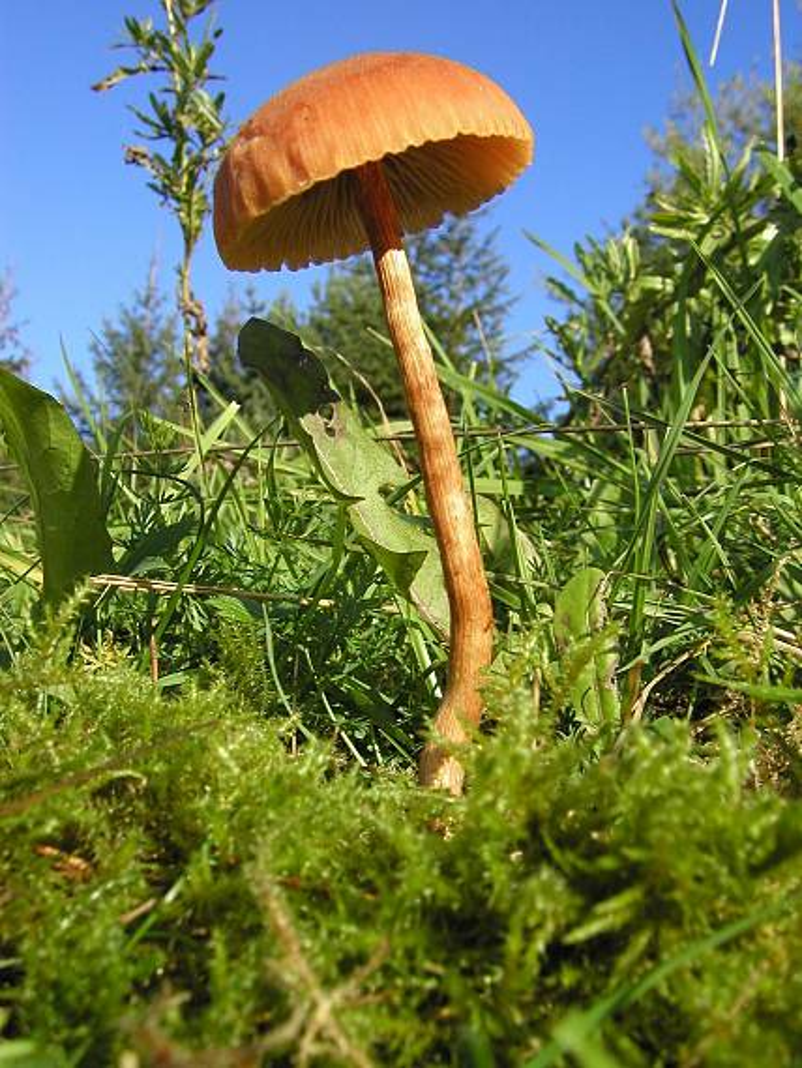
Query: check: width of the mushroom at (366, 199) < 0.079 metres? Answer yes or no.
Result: Yes
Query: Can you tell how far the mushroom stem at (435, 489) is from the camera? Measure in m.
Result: That's 0.177 metres.
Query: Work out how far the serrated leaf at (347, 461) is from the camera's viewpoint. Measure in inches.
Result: Looks like 7.5 inches.
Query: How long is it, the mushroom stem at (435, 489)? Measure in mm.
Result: I'd say 83 millimetres.
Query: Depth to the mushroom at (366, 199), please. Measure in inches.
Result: About 7.2 inches from the camera.
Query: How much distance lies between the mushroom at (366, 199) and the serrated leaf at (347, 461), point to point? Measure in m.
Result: ~0.036 metres
